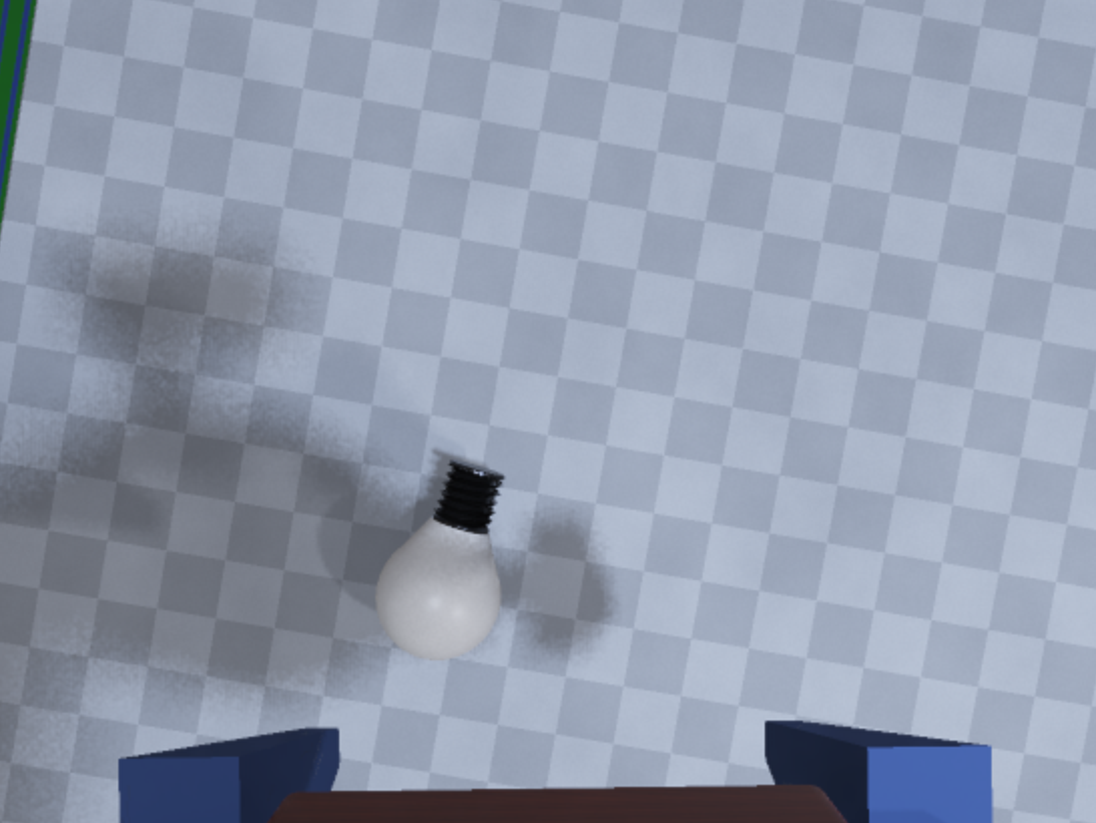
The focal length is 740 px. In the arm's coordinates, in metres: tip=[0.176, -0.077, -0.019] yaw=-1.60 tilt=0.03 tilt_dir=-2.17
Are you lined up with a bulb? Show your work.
Bulb: at (446, 573)
Where the gripper would land: (543, 631)
Gap right in the picture ≈ -0.025 m
Gap up in the picture ≈ 0.025 m
Picture right, in the arm's axes = (cos(yaw), sin(yaw)) = (cos(-1.60), sin(-1.60)) = (-0.029, -1.000)
Picture up, in the arm's axes = (-sin(yaw), cos(yaw)) = (1.000, -0.029)
Move = gap right · picture right + gap up · picture up = -0.025 · (-0.029, -1.000) + 0.025 · (1.000, -0.029) = (0.026, 0.024) m
Target = tip + move = (0.176, -0.077) + (0.026, 0.024) = (0.202, -0.053) m
Distance to move = √(0.026² + 0.024²) = 0.035 m
Lined up (within 0.02 m)? 0.035 ≥ 0.02, so no
